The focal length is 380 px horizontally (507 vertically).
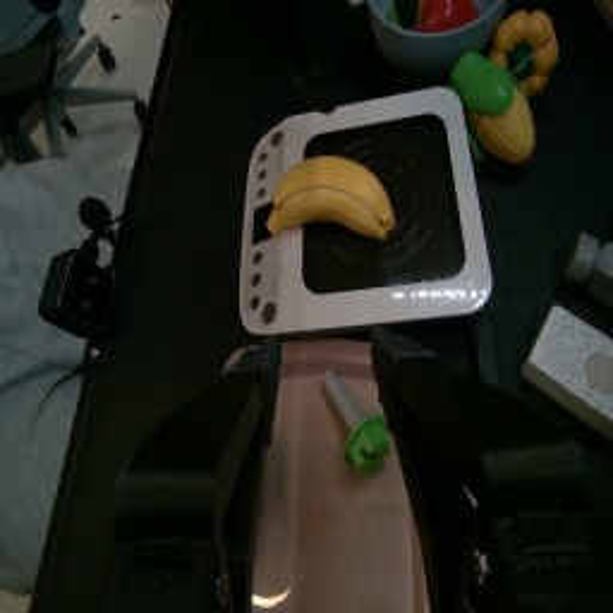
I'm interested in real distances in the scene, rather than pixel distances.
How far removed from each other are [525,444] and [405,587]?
188 mm

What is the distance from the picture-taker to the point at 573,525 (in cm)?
7.0

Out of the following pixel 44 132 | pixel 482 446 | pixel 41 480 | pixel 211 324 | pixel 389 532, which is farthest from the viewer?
pixel 44 132

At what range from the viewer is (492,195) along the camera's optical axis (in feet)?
1.04

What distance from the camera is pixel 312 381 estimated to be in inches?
11.15

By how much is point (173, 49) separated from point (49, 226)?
0.23m

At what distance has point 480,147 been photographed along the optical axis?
1.074 ft

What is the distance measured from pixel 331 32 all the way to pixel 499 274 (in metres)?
0.29

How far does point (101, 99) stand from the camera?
1.53 metres

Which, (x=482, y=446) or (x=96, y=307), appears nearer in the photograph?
(x=482, y=446)

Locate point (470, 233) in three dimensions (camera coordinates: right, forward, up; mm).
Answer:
(118, 272, 39)

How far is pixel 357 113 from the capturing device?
0.33 meters

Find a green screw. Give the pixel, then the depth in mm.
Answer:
(365,441), 234 mm

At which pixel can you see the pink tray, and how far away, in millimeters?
(326, 516), 250 millimeters

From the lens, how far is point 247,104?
0.42m

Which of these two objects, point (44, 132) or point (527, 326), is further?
point (44, 132)

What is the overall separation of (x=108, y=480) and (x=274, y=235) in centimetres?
19.2

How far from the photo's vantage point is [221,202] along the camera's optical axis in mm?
370

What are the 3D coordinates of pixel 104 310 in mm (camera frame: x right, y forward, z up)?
(-180, 330, -4)
